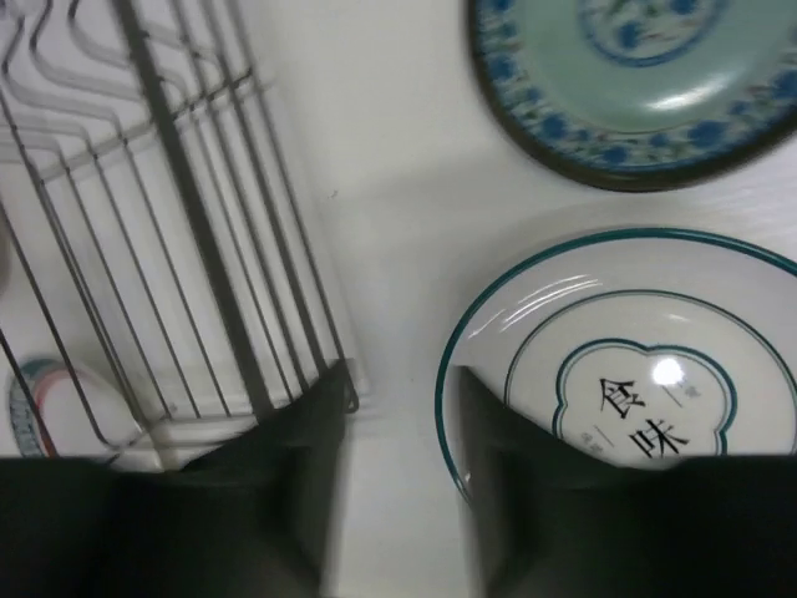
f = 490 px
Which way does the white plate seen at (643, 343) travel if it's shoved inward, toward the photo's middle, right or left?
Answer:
left
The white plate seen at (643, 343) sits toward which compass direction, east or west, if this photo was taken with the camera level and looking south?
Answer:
west
